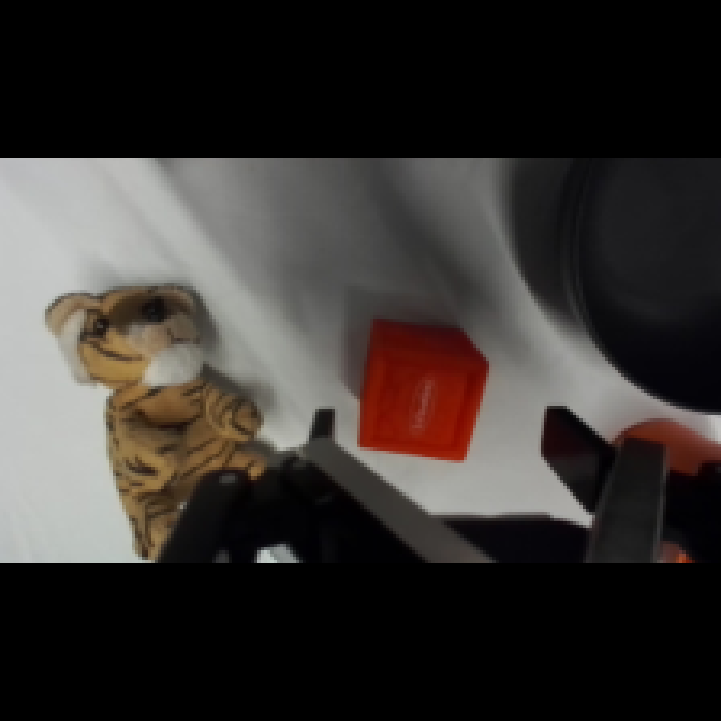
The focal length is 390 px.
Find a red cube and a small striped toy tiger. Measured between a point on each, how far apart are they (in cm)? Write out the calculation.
Red cube: pixel (423, 387), depth ≈ 19.3 cm
Small striped toy tiger: pixel (152, 394), depth ≈ 20.4 cm
Difference in the image plane ≈ 14.0 cm
Depth difference = 20.4 - 19.3 = 1.1 cm
Distance = sqrt(difference in the image plane^2 + depth difference^2) = sqrt(14.0^2 + 1.1^2) = 14.0 cm
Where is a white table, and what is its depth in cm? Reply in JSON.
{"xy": [291, 243], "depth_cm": 21.6}
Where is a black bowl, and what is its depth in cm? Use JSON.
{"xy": [635, 265], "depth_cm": 21.5}
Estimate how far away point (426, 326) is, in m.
0.23
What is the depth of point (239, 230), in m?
0.21
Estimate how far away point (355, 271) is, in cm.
22.1
